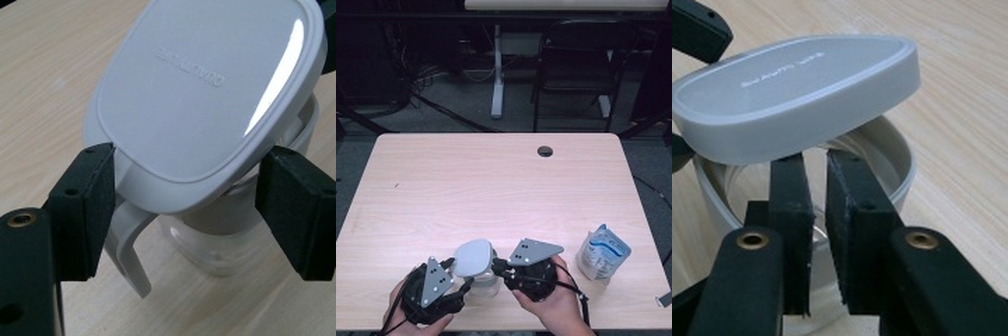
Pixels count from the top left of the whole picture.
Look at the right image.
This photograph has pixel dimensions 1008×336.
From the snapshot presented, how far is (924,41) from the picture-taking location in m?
0.37

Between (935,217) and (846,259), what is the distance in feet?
0.59

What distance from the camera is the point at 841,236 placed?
0.09 m

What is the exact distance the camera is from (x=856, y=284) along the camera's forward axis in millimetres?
81

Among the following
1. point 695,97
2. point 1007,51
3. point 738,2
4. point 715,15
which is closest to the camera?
point 695,97

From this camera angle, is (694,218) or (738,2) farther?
(738,2)

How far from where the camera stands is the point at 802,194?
0.09m

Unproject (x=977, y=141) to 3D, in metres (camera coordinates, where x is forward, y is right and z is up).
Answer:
(0.294, 0.097, 0.019)

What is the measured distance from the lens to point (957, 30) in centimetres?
38.1

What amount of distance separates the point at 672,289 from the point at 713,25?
0.14 metres

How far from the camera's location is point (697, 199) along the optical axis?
0.24m

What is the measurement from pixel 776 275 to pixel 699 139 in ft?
0.19

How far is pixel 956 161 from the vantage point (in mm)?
281

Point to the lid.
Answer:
[797,95]

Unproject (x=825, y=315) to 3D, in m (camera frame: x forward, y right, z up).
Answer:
(0.197, -0.008, -0.075)

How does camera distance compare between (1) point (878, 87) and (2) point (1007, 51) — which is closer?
(1) point (878, 87)

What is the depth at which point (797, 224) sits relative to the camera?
0.08 m
